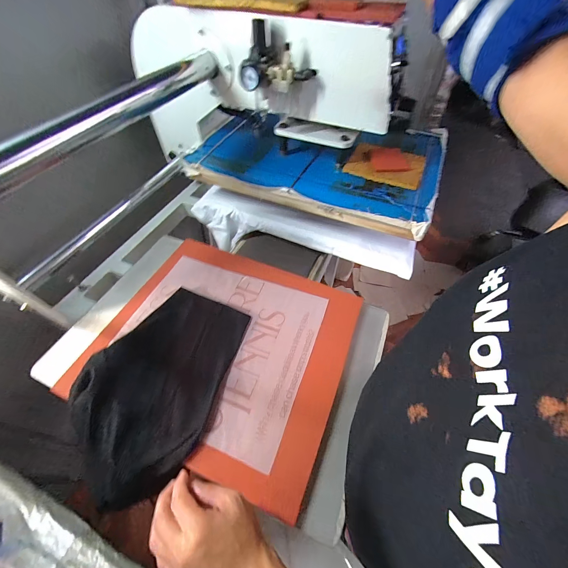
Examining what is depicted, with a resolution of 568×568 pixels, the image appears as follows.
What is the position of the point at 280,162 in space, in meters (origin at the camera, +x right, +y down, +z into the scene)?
(-0.009, -0.312, 0.681)

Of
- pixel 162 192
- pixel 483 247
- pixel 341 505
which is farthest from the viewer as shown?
pixel 483 247

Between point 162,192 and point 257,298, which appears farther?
point 162,192

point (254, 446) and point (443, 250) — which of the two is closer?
point (254, 446)

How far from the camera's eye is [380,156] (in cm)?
65.0

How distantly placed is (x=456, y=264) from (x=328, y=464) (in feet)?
7.288

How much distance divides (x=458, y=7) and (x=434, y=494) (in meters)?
0.511

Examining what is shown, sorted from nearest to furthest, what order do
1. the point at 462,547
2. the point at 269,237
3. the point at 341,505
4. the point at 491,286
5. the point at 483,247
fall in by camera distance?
the point at 462,547
the point at 491,286
the point at 341,505
the point at 269,237
the point at 483,247

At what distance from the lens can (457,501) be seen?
0.558ft

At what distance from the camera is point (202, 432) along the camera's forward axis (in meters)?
0.419

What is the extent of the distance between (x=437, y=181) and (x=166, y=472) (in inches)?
30.47

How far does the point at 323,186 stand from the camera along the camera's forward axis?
0.607 meters

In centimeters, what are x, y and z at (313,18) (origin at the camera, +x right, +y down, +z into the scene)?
(5.3, -46.7, 46.6)

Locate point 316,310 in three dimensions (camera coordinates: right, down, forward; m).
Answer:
(0.067, 0.054, 0.545)

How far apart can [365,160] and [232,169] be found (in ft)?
1.086

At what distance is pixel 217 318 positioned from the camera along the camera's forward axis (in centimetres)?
53.8

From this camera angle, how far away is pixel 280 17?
46.8 centimetres

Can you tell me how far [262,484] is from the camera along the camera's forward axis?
0.381m

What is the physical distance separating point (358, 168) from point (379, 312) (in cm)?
34.3

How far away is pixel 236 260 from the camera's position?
632 millimetres

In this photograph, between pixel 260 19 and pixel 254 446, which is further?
pixel 260 19

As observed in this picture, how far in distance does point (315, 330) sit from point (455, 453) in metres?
0.339

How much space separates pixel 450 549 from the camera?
16.6 cm
